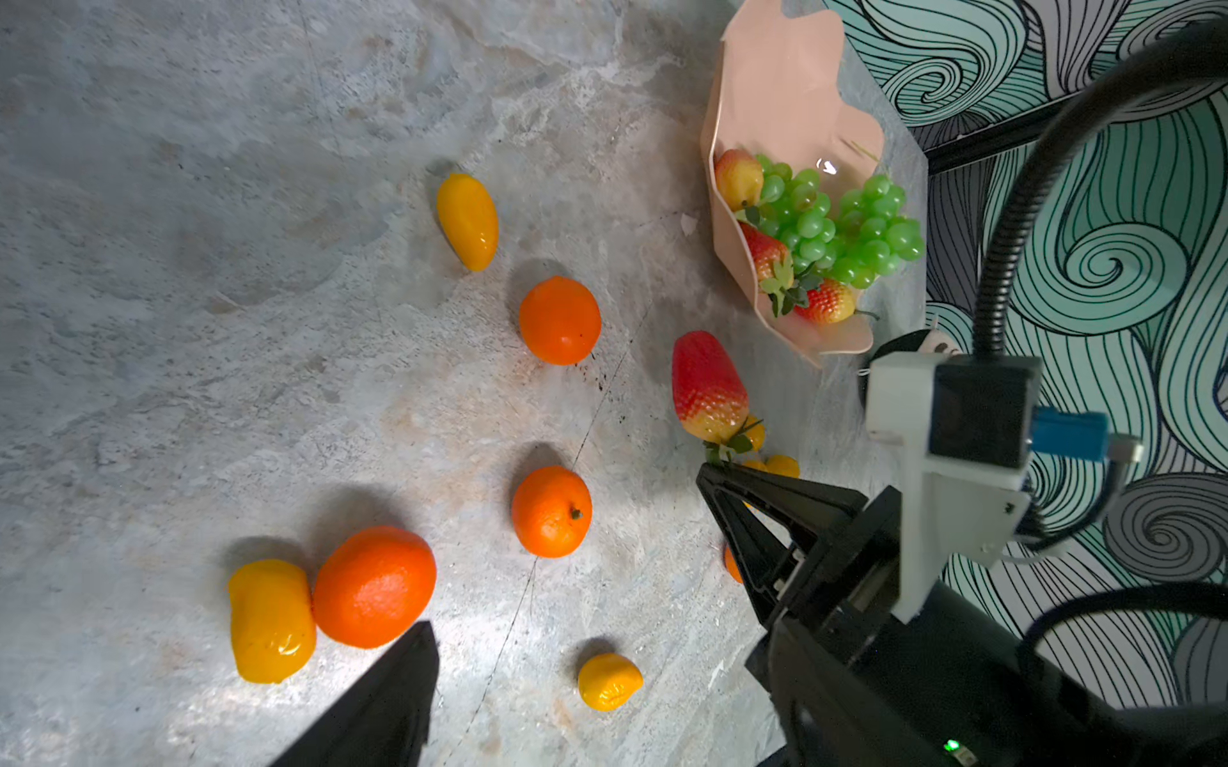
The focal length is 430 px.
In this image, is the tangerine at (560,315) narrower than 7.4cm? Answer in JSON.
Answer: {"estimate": true}
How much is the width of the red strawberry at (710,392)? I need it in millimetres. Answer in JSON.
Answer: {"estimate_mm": 39}
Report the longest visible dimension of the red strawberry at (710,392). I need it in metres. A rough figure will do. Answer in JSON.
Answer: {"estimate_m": 0.06}
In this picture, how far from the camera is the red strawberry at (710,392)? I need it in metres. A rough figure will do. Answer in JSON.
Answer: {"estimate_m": 0.24}
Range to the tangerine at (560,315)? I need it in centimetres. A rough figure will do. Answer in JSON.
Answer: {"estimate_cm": 21}
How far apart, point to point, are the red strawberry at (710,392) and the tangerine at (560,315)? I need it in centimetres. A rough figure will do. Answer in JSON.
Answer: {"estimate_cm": 9}
